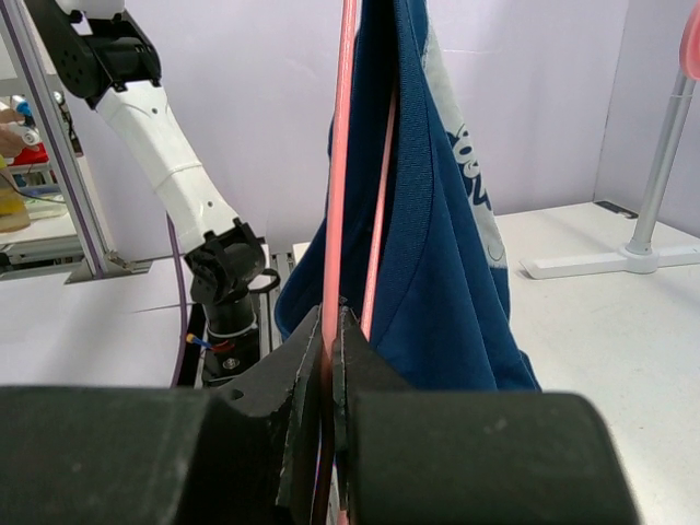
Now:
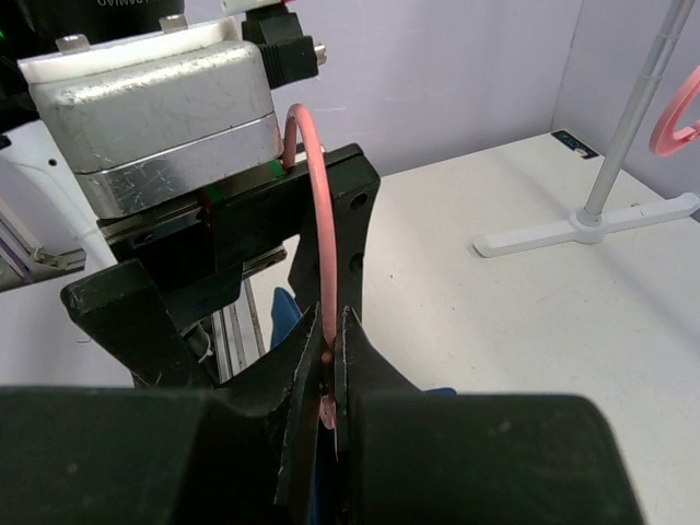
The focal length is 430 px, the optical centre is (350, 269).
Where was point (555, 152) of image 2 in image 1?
[599, 213]
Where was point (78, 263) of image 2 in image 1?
[143, 268]
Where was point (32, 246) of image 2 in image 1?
[109, 249]
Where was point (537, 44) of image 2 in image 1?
[575, 119]
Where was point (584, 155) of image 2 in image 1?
[628, 216]
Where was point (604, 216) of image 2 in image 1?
[654, 247]
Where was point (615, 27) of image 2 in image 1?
[645, 101]
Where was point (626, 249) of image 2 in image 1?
[682, 279]
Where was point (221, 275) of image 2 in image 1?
moved
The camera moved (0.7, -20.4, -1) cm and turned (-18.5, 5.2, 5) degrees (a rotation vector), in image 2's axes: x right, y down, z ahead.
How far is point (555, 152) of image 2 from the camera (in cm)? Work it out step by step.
Same point in image 1: (599, 213)
Lens distortion: small
With the camera's turn undone = (599, 213) rotated by (18.5, -5.2, -5) degrees = (560, 45)
Disparity in y = 45 - 152 = -107 px
Pixels from centre = 45 - 269 = -224 px
Depth = (focal length · move down - pixels from centre · move ahead) / disparity = (430 · (-20.4) - (-224) · (-1)) / (-107) = (-8772 - 224) / (-107) = -8996 / (-107) = 84.1 cm
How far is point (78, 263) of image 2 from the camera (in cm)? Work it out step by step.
Same point in image 1: (143, 268)
Lens distortion: small
With the camera's turn undone = (143, 268) rotated by (18.5, -5.2, -5) degrees = (75, 143)
Disparity in y = 143 - 263 = -120 px
Pixels from centre = 143 - 269 = -126 px
Depth = (focal length · move down - pixels from centre · move ahead) / disparity = (430 · (-20.4) - (-126) · (-1)) / (-120) = (-8772 - 126) / (-120) = -8898 / (-120) = 74.2 cm
